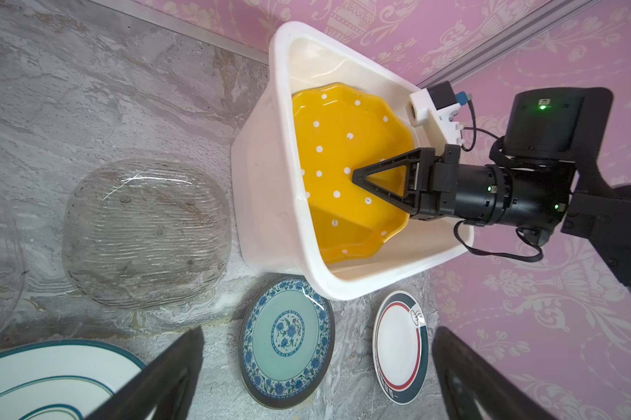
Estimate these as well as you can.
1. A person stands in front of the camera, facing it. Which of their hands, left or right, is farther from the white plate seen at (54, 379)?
Left.
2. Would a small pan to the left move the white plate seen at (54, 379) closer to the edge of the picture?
No.
